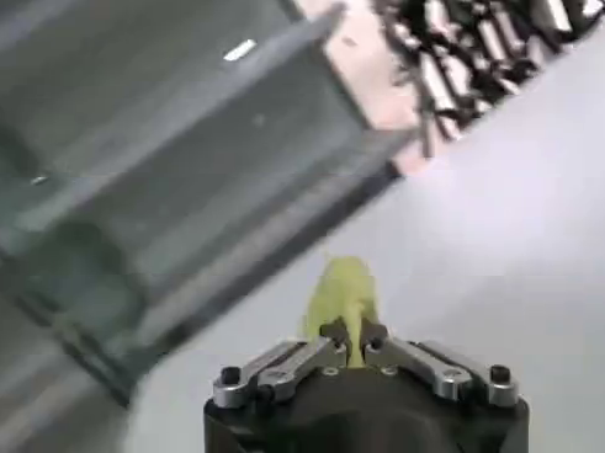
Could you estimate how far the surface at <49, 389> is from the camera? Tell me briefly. Measured from the camera, the surface at <49, 389> is 109.0 centimeters away.
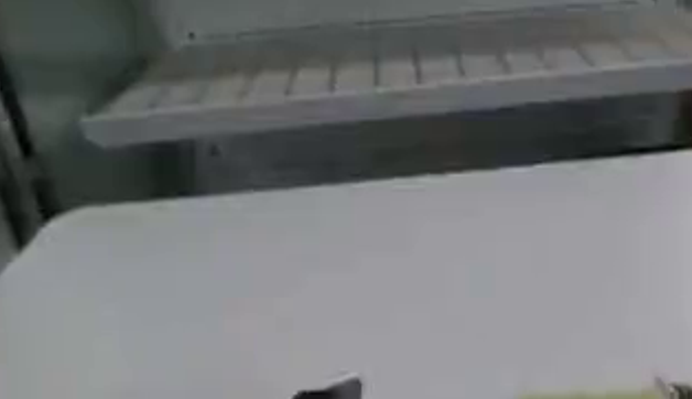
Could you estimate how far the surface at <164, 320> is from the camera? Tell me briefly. Measured from the camera, the surface at <164, 320> is 37.7 centimeters away.
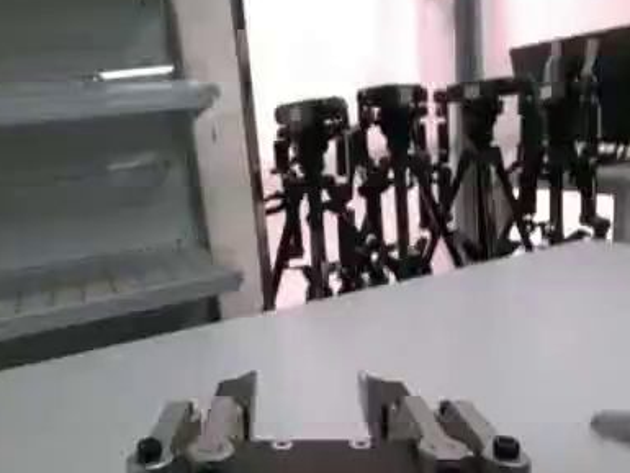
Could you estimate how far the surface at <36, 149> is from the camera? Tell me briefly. Measured from the camera, the surface at <36, 149> is 119.6 centimeters away.
